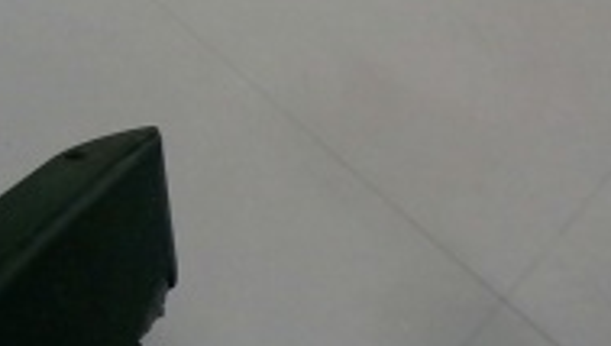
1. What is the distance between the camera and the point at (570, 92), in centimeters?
18.9 centimetres
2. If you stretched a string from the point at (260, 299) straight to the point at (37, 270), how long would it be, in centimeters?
12.5 centimetres
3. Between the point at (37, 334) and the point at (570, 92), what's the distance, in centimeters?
15.8 centimetres
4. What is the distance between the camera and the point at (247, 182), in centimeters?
20.6 centimetres
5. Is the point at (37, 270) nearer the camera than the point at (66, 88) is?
yes
